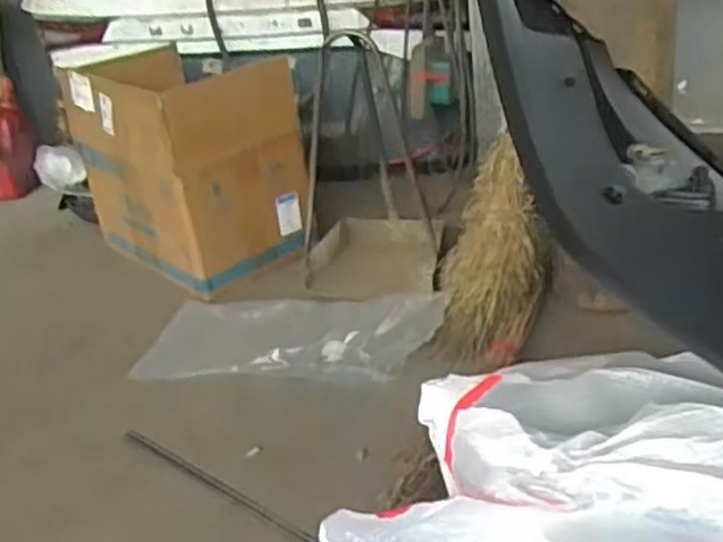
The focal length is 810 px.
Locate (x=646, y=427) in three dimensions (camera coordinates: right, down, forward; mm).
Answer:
(365, 200, 1019)

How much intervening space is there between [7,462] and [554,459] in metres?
0.822

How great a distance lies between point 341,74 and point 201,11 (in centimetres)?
41.9

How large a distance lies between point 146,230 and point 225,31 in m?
0.671

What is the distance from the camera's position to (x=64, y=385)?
1.493m

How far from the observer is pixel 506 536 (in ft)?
3.303

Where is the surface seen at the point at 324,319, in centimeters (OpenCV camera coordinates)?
(-7.2, 9.5, 159.6)

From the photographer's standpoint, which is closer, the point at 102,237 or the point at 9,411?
the point at 9,411

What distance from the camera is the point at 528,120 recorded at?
704mm

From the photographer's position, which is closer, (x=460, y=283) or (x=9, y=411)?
(x=9, y=411)

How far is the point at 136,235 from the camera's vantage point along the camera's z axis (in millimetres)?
1934

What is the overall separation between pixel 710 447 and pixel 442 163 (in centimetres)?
137.8

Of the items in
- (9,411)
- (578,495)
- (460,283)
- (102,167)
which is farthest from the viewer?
(102,167)

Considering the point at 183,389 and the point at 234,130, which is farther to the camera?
the point at 234,130

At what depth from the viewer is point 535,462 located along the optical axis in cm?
103.1

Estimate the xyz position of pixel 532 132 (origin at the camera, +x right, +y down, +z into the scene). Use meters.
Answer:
(0.150, -0.122, 0.706)

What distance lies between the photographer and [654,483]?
0.973 m

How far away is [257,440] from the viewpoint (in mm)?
1327

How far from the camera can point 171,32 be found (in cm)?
228.0

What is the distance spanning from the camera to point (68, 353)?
5.406 feet

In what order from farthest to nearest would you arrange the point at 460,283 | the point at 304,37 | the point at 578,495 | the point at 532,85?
the point at 304,37
the point at 460,283
the point at 578,495
the point at 532,85

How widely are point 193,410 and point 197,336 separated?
27.2cm

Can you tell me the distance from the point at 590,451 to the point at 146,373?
84.8 cm
